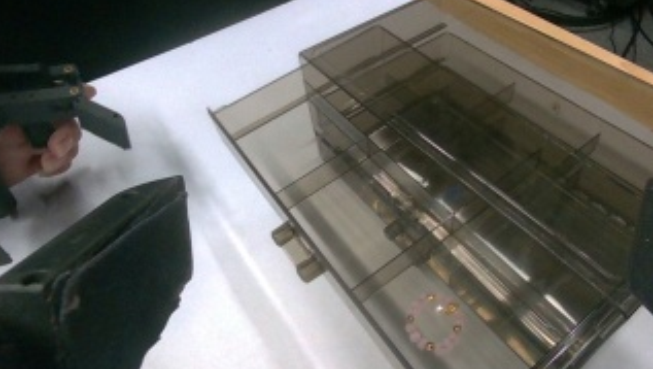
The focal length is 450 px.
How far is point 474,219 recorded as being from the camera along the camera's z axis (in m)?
0.231

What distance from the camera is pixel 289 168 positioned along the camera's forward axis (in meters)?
0.376

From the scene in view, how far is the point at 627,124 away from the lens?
0.831ft

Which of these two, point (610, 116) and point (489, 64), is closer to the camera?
point (610, 116)

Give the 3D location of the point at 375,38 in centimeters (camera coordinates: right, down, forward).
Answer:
(3.6, -10.5, 31.4)

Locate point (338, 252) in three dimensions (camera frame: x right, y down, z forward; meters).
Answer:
(0.009, 0.048, 0.318)

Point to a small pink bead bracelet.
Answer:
[431,322]

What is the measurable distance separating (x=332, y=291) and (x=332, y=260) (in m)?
0.023

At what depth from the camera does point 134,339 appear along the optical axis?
2.88 inches

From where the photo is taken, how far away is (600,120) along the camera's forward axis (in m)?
0.268

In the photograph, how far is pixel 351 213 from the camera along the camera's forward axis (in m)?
0.337

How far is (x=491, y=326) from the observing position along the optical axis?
267 mm

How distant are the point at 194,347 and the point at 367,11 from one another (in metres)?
0.401

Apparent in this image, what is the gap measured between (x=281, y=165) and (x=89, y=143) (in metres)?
0.192

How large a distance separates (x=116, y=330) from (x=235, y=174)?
1.038ft

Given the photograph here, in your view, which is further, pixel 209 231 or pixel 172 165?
pixel 172 165

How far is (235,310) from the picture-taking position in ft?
0.993

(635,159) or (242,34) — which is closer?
(635,159)
